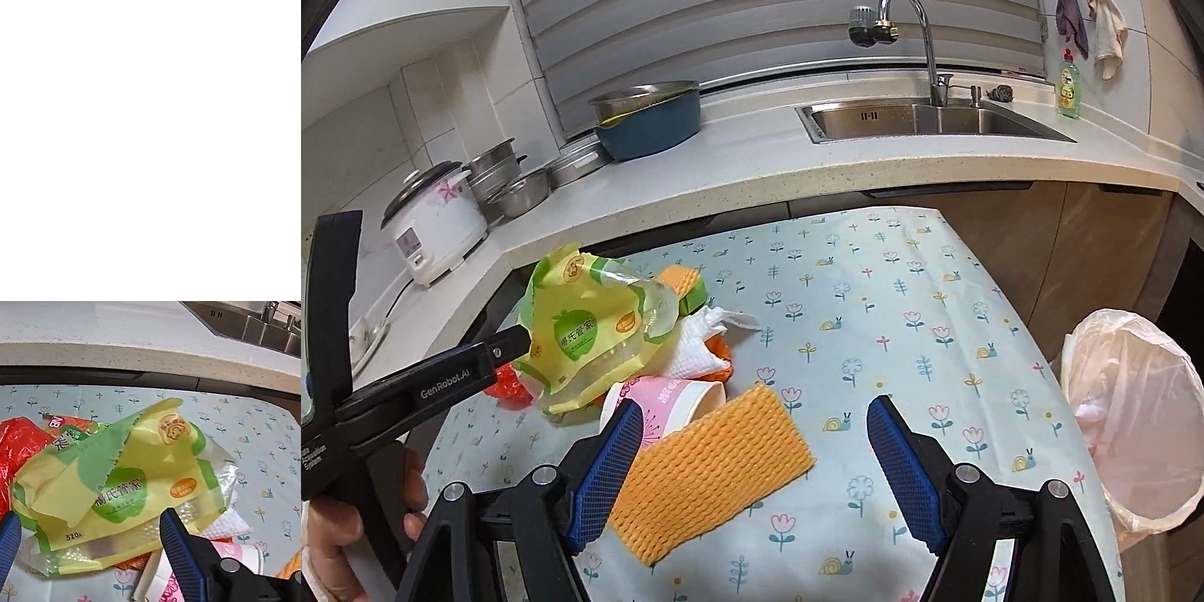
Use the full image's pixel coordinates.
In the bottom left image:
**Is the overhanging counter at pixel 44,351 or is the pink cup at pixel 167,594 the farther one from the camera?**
Looks like the overhanging counter.

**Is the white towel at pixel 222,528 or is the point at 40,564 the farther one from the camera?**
Looks like the white towel at pixel 222,528.

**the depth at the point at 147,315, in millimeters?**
Approximately 520 mm.

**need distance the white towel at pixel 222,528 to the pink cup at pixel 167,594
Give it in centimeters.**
Approximately 7.6 cm.

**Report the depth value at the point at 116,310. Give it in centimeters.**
It's about 51.3 cm away.

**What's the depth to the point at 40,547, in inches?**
7.3 in.

